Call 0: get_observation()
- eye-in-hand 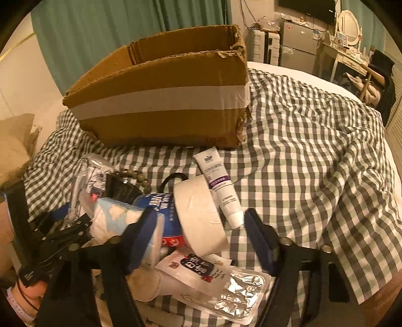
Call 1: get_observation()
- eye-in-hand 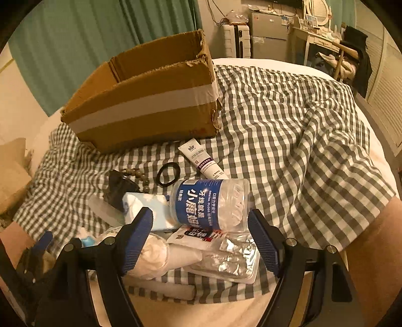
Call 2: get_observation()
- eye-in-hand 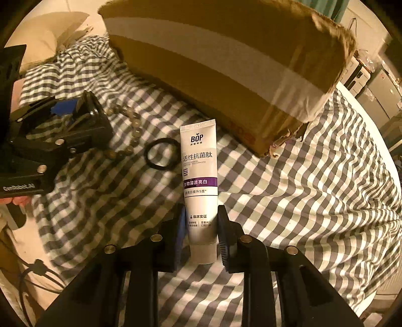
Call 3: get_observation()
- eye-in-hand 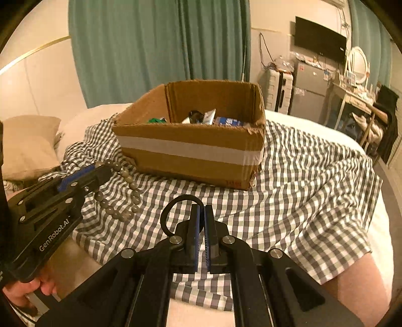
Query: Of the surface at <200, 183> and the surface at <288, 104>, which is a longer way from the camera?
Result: The surface at <288, 104>
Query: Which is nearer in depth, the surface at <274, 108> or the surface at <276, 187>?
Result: The surface at <276, 187>
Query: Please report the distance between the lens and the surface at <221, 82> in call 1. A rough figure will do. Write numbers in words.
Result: Thirty-three centimetres
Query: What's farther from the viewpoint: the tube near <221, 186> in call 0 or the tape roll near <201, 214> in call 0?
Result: The tube
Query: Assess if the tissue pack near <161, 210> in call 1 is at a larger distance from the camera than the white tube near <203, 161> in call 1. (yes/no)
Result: No
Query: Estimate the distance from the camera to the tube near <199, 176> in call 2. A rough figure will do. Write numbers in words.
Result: Eleven centimetres
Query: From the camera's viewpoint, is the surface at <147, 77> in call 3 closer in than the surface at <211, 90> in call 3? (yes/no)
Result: No
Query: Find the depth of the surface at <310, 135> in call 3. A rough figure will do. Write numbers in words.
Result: Forty centimetres
